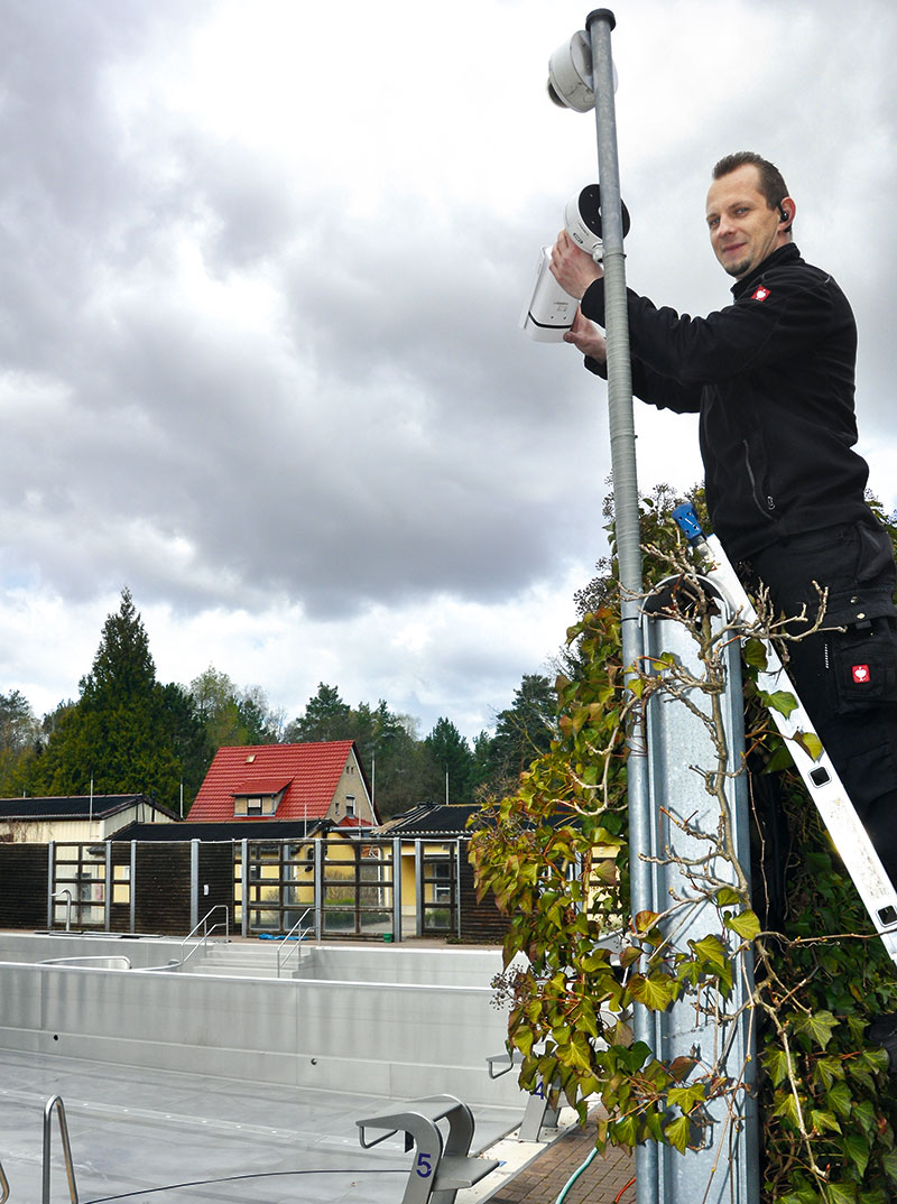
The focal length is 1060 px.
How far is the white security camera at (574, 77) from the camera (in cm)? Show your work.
Edge pixels: (576, 32), (581, 113)
Physical size ≈ 20.3 cm
Size in the image = √((581 − 576)² + (113 − 32)²) = 81 px
Distance = focal length × physical size ÷ size in the image = 1060 × 20.3 ÷ 81 = 265.7 cm
